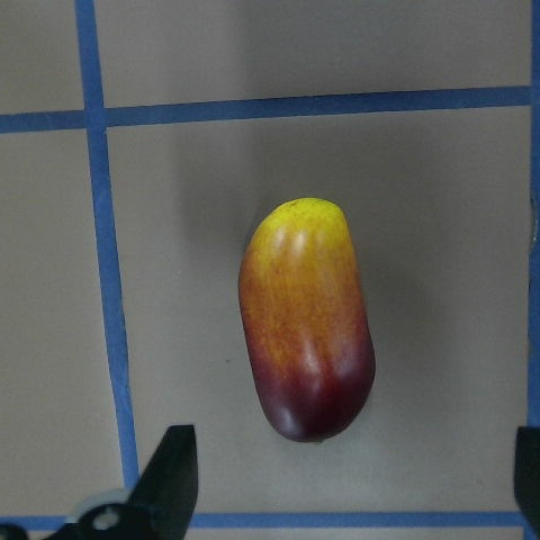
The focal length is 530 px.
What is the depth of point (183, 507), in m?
0.124
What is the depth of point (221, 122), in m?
0.291
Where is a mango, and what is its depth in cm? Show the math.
Pixel: (307, 320)
Endpoints: (283, 203), (327, 438)
Apparent span = √((327 − 283)² + (438 − 203)²) = 239 px
Real span ≈ 12.4 cm
Distance from the camera = focal length × real span / apparent span = 530 × 12.4 / 239 = 27.5 cm
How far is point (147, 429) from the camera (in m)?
0.324
